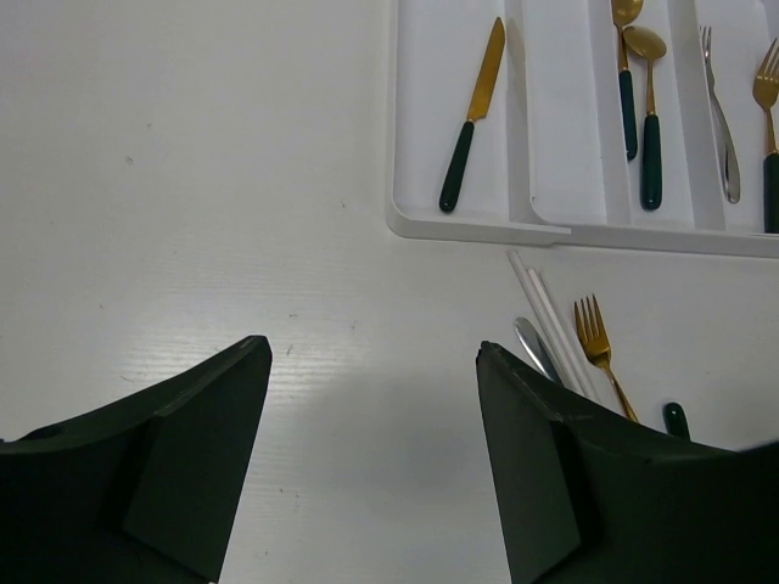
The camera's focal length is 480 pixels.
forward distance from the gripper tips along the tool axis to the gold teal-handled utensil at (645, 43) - 36.5 centimetres
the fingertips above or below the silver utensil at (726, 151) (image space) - below
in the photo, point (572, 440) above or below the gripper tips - below
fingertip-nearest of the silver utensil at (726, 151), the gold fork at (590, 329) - the gold fork
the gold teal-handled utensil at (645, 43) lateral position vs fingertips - 23.3 centimetres right
